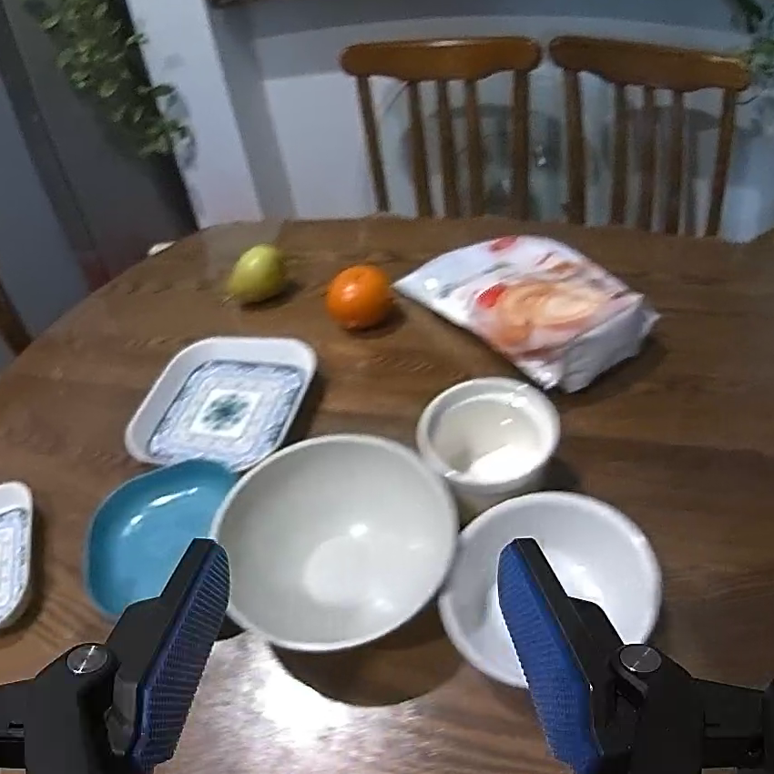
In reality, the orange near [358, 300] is six centimetres wide.
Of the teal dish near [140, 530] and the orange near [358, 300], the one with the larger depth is the orange.
